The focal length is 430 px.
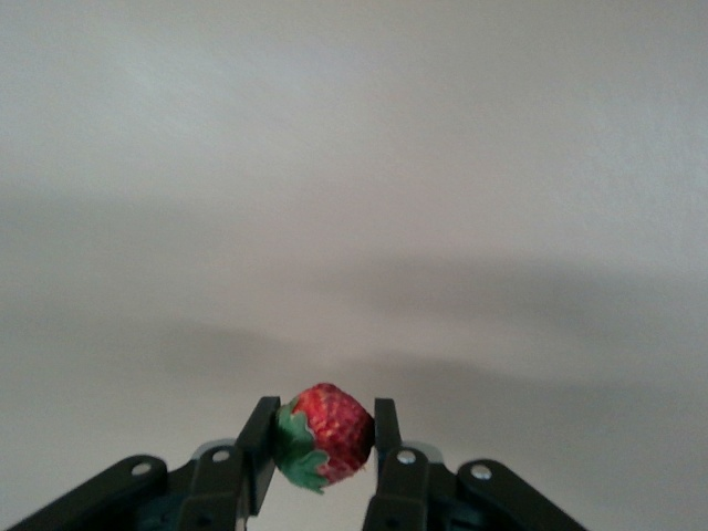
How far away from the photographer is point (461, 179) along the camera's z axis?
0.22 meters

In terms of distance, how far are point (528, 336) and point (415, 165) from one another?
0.364ft

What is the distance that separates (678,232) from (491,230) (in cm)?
9.5

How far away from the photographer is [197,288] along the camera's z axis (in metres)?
0.24

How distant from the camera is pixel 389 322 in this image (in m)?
0.24

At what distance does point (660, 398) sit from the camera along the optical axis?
235 mm

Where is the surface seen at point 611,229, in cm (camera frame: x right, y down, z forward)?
(13.1, -1.9, 21.9)

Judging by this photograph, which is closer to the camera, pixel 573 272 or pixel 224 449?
pixel 224 449

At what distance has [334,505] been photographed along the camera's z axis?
26.0cm

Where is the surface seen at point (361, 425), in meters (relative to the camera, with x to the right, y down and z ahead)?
(0.001, 0.052, 0.140)

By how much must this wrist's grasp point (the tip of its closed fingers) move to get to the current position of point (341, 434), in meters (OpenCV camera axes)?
(0.006, -0.007, -0.030)

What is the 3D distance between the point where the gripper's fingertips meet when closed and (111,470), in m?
0.08

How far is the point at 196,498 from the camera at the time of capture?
94mm

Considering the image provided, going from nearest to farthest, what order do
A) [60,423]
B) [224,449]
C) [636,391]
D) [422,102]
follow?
1. [224,449]
2. [422,102]
3. [636,391]
4. [60,423]

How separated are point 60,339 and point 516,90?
0.29m

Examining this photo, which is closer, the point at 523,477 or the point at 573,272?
the point at 573,272

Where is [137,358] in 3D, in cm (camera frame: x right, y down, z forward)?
(-12.8, 5.4, 24.8)

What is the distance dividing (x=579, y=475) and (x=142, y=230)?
285mm

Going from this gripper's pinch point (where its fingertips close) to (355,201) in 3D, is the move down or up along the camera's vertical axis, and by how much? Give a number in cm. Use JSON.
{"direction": "up", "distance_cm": 9.4}

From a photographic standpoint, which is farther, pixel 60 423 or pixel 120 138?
pixel 60 423

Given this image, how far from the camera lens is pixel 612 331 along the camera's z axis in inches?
9.02

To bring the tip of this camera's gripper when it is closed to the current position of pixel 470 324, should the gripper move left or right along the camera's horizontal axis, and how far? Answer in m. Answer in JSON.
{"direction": "right", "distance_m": 0.073}

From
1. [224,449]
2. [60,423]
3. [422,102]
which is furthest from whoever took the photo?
[60,423]

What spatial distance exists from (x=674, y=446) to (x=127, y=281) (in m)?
0.32

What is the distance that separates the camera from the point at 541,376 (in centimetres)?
23.7

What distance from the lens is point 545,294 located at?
22.8 centimetres

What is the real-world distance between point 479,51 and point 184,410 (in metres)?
0.25
